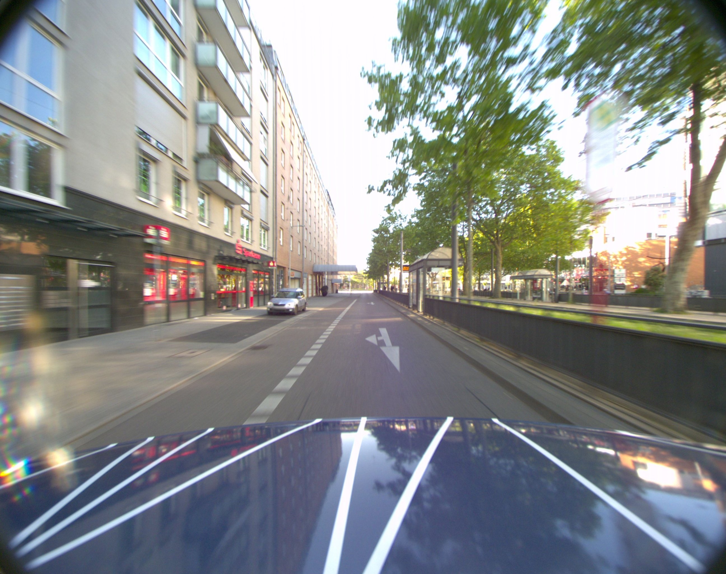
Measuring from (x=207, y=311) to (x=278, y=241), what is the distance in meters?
12.8

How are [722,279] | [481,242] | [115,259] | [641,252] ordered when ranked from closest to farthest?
1. [115,259]
2. [722,279]
3. [481,242]
4. [641,252]

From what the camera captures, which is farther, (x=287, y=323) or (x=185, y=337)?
(x=287, y=323)

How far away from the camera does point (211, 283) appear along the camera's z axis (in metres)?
14.0

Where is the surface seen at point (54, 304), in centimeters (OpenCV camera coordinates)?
(-838, 40, 689)

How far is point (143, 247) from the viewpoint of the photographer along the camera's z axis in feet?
31.4

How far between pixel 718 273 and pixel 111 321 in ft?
171

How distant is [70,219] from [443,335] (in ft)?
36.4

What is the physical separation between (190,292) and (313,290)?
3047 centimetres

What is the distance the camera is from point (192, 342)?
7.93m

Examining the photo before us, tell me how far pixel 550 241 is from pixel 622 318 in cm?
1284

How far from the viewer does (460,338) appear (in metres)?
6.79

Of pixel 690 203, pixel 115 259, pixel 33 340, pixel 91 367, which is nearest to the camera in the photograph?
pixel 91 367

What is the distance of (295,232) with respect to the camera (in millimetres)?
31481

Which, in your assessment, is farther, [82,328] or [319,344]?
[82,328]

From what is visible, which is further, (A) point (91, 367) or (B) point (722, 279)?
(B) point (722, 279)

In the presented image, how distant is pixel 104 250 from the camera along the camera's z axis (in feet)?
26.7

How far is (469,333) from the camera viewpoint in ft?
21.5

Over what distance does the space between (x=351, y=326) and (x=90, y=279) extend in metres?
9.49

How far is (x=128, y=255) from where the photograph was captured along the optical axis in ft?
29.5

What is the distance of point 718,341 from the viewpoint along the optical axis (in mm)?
6926

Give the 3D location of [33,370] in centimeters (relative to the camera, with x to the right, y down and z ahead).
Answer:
(-668, 162, 514)

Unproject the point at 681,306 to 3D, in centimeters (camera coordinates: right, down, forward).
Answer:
(1485, 77, 1195)
